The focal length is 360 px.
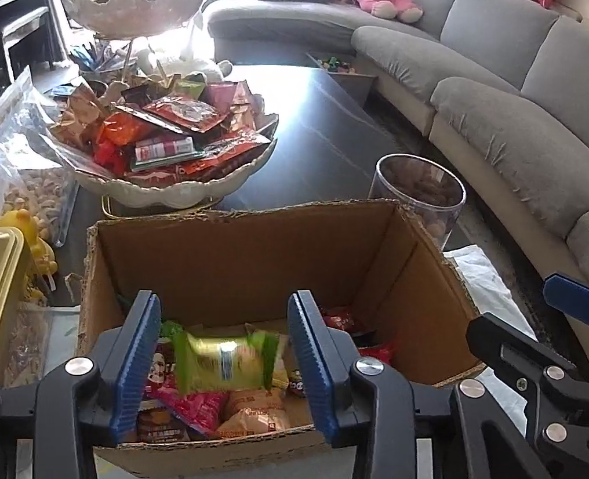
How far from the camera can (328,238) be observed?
0.277 metres

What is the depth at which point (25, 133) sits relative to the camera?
34.0 centimetres

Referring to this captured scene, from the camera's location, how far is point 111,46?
24.80 inches

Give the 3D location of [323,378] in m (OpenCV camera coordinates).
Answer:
(0.008, 0.034, 0.083)

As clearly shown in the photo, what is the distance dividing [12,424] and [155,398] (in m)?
0.208

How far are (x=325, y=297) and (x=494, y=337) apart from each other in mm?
227

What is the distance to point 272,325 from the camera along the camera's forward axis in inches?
13.39

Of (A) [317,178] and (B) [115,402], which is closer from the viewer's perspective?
(B) [115,402]

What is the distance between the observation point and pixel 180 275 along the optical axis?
0.851ft

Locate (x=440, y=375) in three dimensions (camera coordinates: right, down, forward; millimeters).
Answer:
(113, 101, 239)

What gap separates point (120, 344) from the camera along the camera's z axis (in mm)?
84

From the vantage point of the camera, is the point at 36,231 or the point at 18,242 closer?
the point at 18,242

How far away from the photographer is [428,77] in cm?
117.4

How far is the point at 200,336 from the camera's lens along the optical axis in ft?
1.039

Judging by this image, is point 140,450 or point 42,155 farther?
point 42,155

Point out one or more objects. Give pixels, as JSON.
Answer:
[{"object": "green packet", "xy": [225, 360]}]

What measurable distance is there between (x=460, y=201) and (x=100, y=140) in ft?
1.297

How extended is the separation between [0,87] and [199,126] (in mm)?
2027
